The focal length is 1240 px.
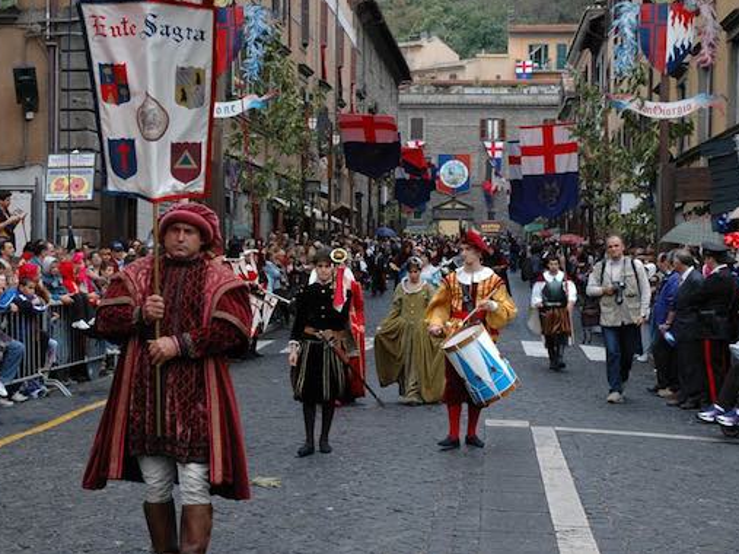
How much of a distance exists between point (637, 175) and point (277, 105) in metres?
9.25

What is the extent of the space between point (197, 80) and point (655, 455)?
571cm

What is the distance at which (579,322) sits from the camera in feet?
89.3

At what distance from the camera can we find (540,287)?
703 inches

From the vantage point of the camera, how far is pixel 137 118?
18.3 feet

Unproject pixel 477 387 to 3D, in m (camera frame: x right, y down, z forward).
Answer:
(0.83, 0.85, 9.58)

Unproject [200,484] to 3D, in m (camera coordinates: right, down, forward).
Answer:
(-0.70, 0.86, 5.14)

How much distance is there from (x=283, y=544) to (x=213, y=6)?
9.16 feet

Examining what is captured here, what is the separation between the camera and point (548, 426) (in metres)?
11.3

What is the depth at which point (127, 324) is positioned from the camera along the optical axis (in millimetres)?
5212

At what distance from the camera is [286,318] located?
25614 millimetres

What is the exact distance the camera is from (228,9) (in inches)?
952

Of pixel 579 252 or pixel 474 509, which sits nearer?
pixel 474 509

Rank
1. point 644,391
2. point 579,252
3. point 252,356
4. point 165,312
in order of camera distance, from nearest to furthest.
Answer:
point 165,312
point 644,391
point 252,356
point 579,252

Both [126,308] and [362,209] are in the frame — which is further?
[362,209]

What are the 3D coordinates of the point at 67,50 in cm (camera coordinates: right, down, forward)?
(-597, -448, 2438)

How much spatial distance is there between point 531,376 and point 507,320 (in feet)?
20.6

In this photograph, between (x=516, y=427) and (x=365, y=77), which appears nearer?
(x=516, y=427)

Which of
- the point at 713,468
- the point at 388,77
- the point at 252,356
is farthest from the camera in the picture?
the point at 388,77

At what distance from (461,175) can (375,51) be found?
9885 mm

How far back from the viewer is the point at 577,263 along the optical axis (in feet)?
110

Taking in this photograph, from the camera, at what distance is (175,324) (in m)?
5.20

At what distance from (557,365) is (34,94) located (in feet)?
41.6
